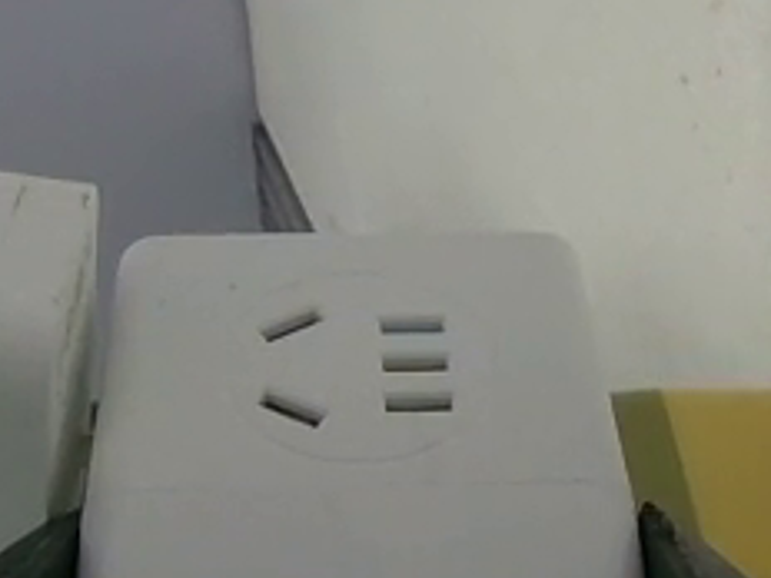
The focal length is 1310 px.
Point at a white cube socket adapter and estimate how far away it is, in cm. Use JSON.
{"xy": [360, 456], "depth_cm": 14.0}
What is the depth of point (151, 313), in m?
0.153
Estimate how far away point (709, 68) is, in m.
0.215
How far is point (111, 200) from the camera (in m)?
0.840
